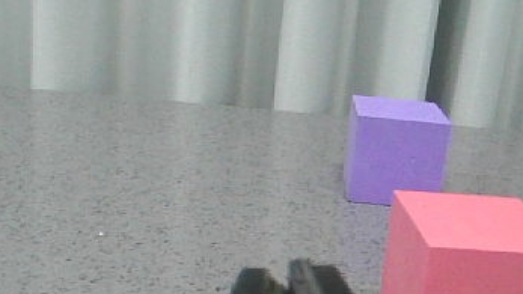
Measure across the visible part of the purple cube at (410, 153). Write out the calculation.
Actual size ≈ 6.3 cm
Edge pixels: (348, 147), (445, 157)
Size in the image = √((445 − 348)² + (157 − 147)²) = 98 px
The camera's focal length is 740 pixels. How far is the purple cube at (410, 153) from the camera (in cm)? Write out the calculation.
Depth = focal length × actual size ÷ size in the image = 740 × 6.3 ÷ 98 = 47.6 cm
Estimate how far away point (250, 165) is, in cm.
54.3
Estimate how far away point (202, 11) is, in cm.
68.8
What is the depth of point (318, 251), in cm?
41.0
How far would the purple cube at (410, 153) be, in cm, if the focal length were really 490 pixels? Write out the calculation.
Depth = focal length × actual size ÷ size in the image = 490 × 6.3 ÷ 98 = 31.5 cm
